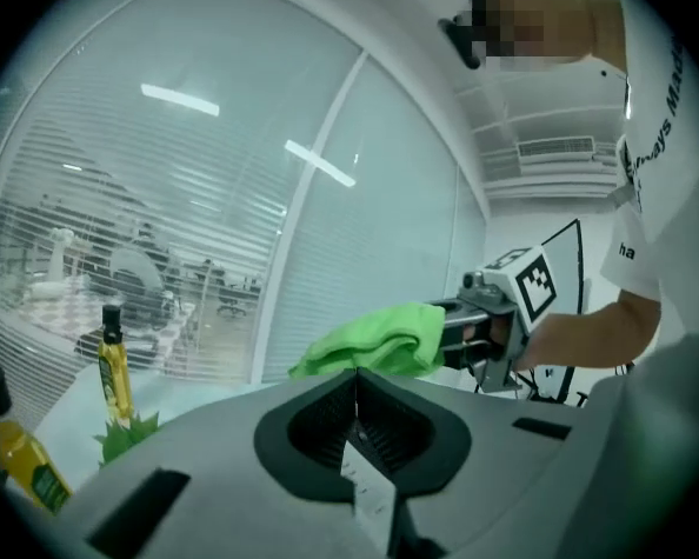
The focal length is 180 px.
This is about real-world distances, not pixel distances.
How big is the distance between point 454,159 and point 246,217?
158.6cm

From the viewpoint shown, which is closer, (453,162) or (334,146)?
(334,146)

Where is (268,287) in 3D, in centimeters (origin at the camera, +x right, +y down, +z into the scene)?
(-22.2, 2.3, 46.5)

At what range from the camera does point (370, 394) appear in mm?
86

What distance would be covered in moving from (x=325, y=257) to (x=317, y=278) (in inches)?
3.00

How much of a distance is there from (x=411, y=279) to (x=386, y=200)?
1.370 feet

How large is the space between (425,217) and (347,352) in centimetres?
98.5

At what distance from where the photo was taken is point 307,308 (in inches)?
22.36

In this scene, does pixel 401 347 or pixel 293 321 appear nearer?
pixel 401 347

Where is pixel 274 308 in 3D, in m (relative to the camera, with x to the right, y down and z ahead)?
(-0.223, 0.088, 0.504)

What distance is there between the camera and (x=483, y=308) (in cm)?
15.2

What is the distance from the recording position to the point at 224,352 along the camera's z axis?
1.327 feet

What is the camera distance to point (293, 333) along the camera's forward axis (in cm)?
54.6

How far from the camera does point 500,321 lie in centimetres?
13.4

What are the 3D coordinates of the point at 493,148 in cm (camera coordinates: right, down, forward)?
(178.7, -163.0, 154.4)

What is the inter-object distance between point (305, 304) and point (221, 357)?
29.2 centimetres

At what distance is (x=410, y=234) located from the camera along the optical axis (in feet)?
2.827

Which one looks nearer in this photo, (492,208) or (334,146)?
(334,146)

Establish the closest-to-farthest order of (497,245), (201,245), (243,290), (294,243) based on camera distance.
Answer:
(201,245) < (243,290) < (294,243) < (497,245)

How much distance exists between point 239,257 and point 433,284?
104.5cm

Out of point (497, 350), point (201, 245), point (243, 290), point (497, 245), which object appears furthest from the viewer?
point (497, 245)

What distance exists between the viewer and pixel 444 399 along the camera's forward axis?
0.205 ft

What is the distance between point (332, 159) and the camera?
0.556m
